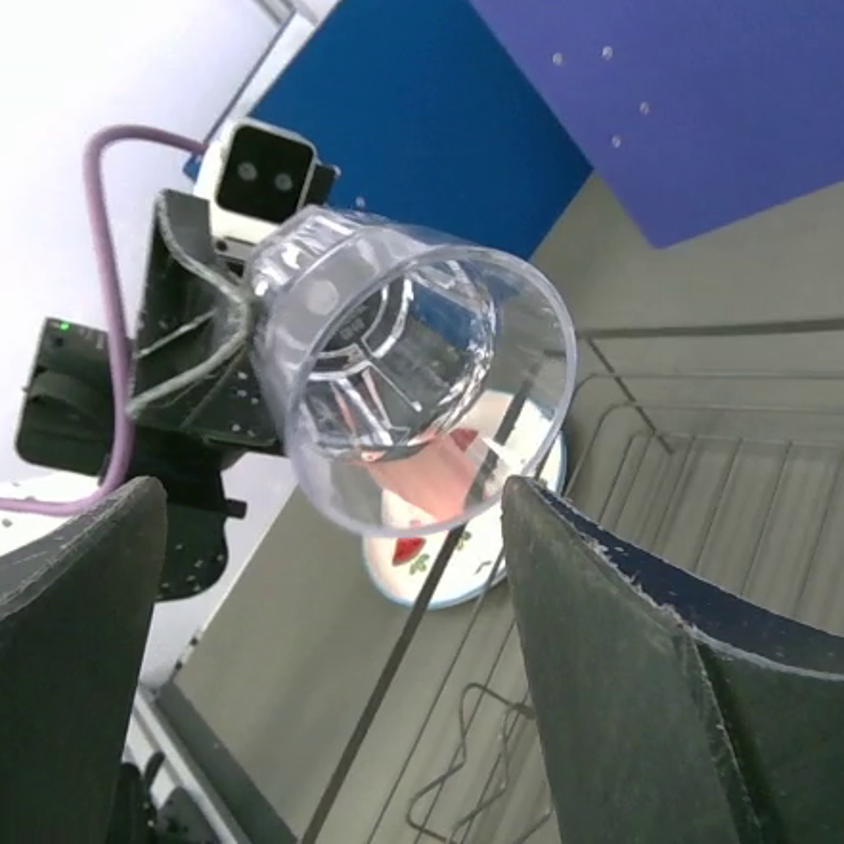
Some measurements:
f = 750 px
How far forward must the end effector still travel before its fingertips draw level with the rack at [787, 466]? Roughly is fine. 17 centimetres.
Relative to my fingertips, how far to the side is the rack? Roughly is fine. Right by 27 centimetres.
